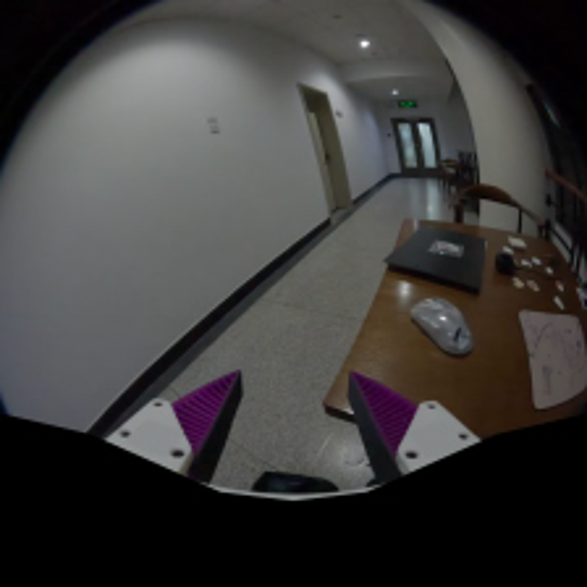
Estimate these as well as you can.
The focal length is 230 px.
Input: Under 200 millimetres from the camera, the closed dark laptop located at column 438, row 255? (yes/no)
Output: No
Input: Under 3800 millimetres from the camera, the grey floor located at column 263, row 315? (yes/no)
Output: Yes
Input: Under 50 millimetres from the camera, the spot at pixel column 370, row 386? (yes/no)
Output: No
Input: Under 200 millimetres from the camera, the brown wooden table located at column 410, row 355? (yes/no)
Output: No
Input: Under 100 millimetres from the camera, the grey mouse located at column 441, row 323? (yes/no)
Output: No
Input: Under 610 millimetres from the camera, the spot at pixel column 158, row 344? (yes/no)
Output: No
